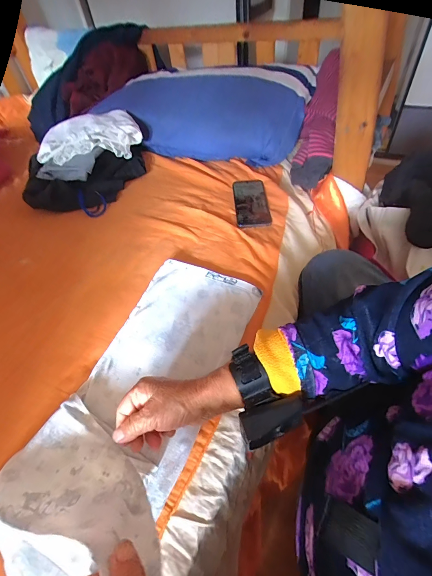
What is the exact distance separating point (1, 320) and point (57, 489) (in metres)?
0.329

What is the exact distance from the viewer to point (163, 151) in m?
0.905

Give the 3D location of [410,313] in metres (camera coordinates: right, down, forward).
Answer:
(0.166, 0.021, 0.251)

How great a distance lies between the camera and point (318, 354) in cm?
31.4

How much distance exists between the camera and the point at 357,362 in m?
0.306

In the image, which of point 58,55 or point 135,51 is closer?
point 135,51

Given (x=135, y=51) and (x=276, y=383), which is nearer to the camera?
(x=276, y=383)

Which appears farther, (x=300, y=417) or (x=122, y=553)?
(x=300, y=417)

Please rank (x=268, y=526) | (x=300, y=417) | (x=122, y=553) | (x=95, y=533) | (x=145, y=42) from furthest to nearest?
(x=145, y=42), (x=268, y=526), (x=300, y=417), (x=95, y=533), (x=122, y=553)

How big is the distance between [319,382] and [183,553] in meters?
0.230

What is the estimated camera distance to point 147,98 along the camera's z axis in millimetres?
935

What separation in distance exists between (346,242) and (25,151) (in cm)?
108.5

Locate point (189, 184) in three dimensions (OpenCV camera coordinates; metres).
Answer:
(-0.069, -0.273, 0.774)

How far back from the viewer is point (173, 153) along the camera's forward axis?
35.38 inches

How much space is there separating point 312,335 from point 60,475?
1.089 feet

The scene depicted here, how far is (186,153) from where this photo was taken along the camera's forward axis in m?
0.885

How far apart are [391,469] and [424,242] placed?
1.519ft

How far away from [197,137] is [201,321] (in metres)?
0.605

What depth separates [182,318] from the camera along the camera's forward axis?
19.59 inches

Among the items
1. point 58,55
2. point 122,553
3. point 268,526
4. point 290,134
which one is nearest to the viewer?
point 122,553

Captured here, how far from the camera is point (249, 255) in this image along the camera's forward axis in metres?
0.581

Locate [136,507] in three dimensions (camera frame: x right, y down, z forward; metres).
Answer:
(-0.082, 0.228, 0.305)

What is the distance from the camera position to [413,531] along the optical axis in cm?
17.6
